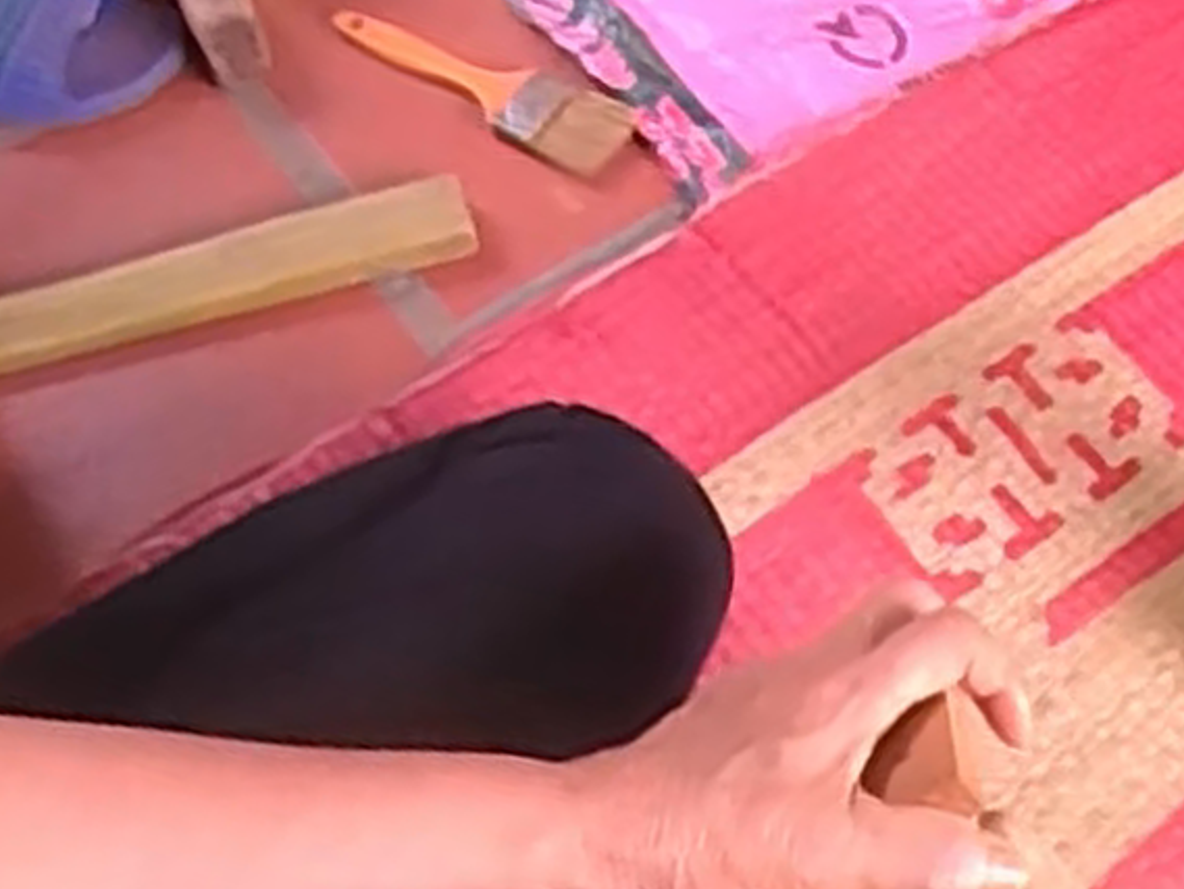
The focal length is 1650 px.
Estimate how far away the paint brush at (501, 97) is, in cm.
86.2
